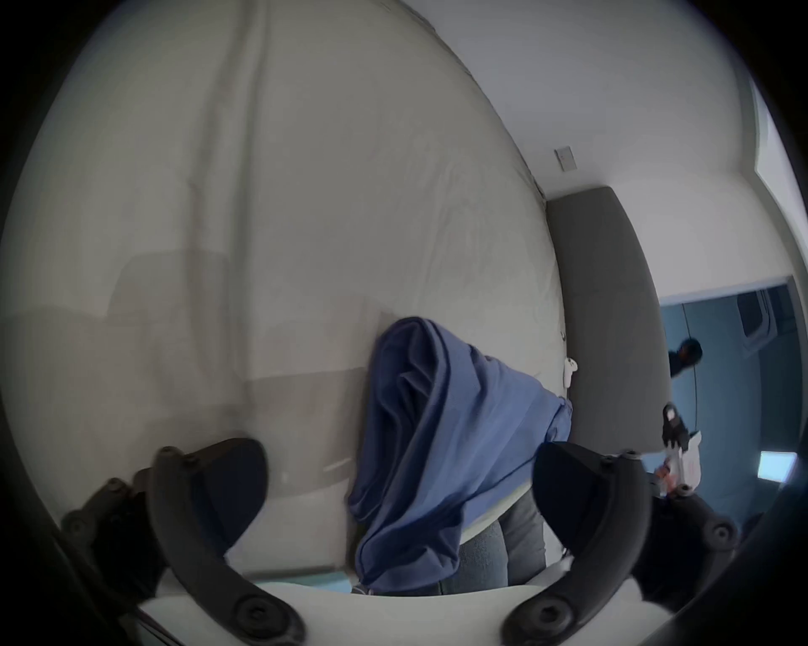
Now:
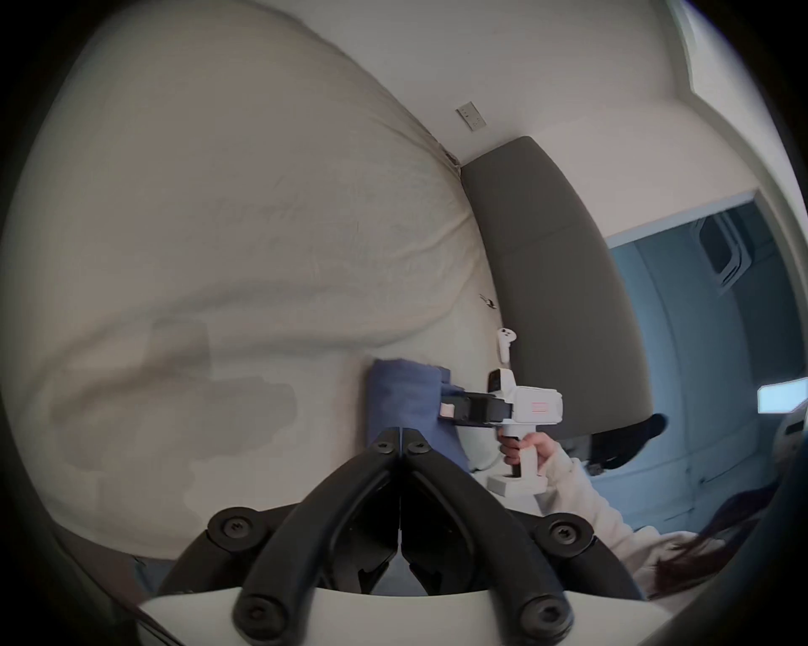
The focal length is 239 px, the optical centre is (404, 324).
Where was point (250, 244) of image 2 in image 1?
[506, 302]
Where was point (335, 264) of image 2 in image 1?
[525, 315]
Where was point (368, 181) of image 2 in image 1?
[523, 237]
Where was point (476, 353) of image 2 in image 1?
[556, 379]
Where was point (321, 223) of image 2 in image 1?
[519, 282]
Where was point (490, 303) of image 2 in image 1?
[561, 334]
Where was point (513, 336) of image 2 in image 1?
[575, 367]
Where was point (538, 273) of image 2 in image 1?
[603, 318]
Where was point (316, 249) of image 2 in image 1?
[520, 305]
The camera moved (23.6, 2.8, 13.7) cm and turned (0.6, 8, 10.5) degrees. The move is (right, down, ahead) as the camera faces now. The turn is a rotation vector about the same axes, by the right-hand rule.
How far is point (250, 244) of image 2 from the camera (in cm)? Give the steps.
Same point in image 1: (506, 302)
Lens distortion: too large to triangulate
Depth by eye ≈ 19.1 cm
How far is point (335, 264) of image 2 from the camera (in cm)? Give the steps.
Same point in image 1: (525, 315)
Lens distortion: too large to triangulate
Depth by eye ≈ 27.9 cm
